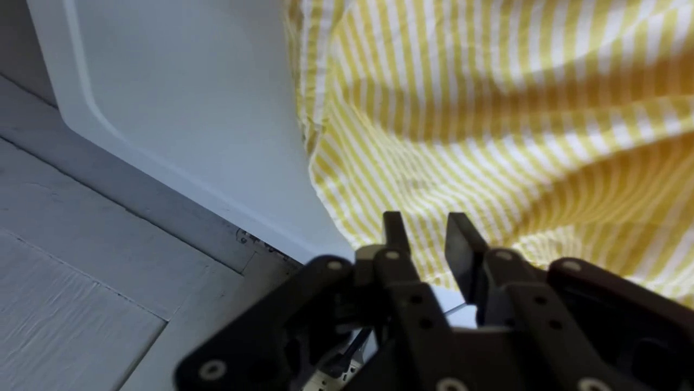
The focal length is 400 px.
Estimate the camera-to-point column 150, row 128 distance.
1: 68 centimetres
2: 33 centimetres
2
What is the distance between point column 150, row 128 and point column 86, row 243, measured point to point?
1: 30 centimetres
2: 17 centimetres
1
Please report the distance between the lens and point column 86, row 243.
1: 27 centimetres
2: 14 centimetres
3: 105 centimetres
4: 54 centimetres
4
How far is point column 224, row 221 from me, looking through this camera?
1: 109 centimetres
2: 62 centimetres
2
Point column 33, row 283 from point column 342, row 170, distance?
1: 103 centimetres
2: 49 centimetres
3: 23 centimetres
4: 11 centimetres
2
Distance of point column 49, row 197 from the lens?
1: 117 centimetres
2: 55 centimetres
2
